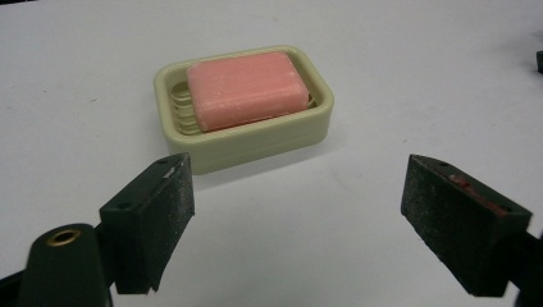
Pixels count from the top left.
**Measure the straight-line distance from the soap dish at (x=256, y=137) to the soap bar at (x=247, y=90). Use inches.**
The distance is about 1.2 inches.

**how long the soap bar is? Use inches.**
About 2.9 inches, I think.

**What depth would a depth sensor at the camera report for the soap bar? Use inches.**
The soap bar sits about 7.2 inches away.

